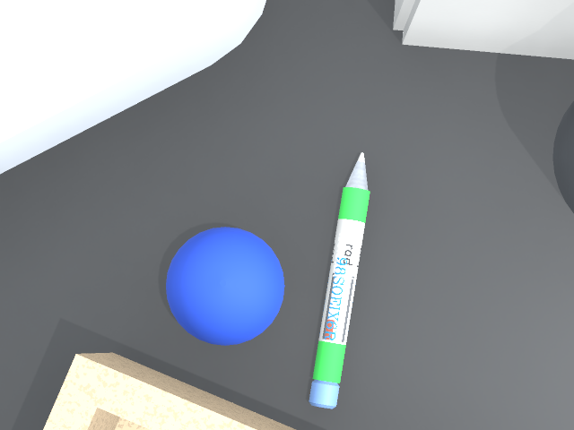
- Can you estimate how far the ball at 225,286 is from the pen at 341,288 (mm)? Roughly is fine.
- That's roughly 47 millimeters.
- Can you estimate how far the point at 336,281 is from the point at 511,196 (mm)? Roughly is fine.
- That's roughly 67 millimeters.
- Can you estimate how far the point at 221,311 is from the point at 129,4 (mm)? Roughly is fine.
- That's roughly 115 millimeters.
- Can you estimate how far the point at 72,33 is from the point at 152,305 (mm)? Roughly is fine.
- That's roughly 96 millimeters.
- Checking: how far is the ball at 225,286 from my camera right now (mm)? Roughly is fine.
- 370 millimeters, roughly.
